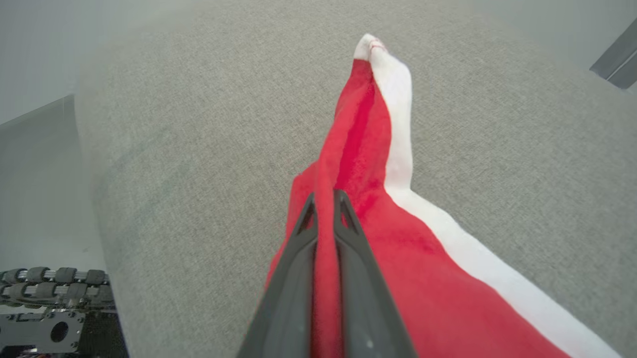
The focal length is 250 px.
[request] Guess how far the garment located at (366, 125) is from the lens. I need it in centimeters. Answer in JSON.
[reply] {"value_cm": 12.7}
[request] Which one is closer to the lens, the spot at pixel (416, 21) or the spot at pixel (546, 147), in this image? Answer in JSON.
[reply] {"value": "spot at pixel (546, 147)"}
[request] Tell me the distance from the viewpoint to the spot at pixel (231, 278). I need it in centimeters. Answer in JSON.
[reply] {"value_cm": 14.8}
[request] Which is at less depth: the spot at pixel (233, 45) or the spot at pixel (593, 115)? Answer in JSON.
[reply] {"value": "spot at pixel (593, 115)"}
